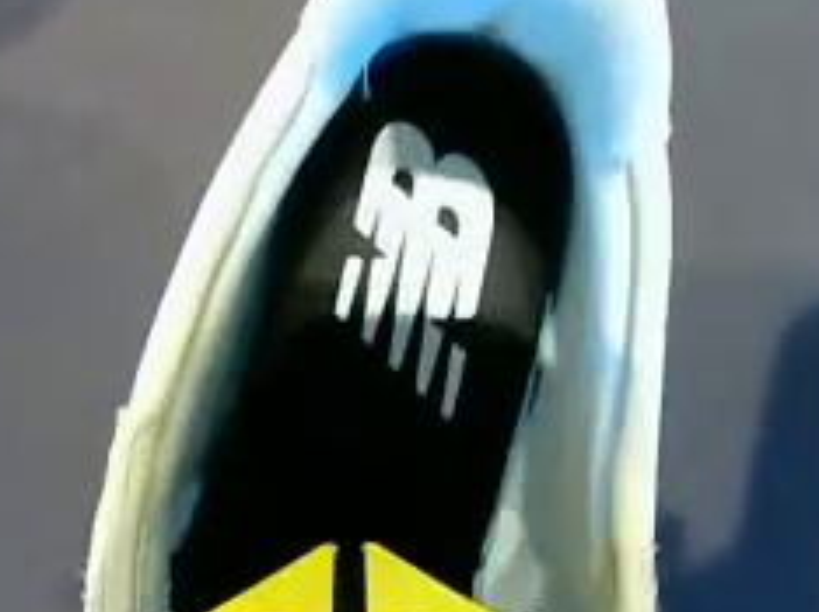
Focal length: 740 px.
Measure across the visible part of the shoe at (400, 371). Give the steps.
True size ~ 7.3 cm
Edge pixels: (141, 362), (659, 380)
Size in the image = sqrt((659 - 141)**2 + (380 - 362)**2) = 518 px
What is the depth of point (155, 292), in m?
0.187
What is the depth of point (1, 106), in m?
0.196
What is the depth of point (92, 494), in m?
0.176
